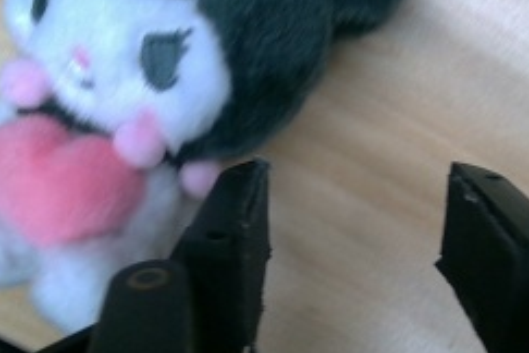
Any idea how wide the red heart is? 2.8 centimetres
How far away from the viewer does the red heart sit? 9.0 centimetres
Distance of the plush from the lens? 8.7 centimetres
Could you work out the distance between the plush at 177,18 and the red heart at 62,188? 3.9 centimetres
